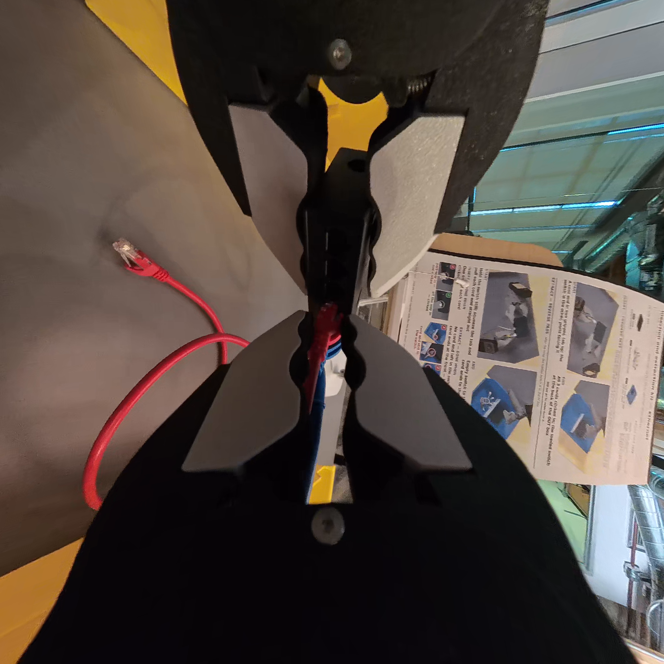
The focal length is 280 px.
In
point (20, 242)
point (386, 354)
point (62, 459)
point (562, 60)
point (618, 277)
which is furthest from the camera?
point (618, 277)

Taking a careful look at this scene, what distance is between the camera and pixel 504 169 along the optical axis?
3.94m

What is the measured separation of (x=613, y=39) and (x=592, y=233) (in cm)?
373.3

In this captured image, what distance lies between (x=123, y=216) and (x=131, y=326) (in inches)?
3.15

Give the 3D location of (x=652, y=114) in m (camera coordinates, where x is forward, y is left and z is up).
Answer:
(2.851, -3.279, 2.224)

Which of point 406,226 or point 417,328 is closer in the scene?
point 406,226

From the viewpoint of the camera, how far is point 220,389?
0.279ft

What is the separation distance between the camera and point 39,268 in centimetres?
16.5

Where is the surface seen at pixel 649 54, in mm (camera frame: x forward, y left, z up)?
(2095, -2389, 2090)

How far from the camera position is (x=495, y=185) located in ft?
14.06

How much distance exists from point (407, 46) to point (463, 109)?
0.02m

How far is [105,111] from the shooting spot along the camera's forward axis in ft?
0.60

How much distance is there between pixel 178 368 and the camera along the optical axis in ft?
0.83

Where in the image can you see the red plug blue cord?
(320, 395)

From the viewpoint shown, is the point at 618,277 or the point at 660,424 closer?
the point at 660,424

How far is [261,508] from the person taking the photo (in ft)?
0.17

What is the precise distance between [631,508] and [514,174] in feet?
13.91

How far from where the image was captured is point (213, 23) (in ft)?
0.23
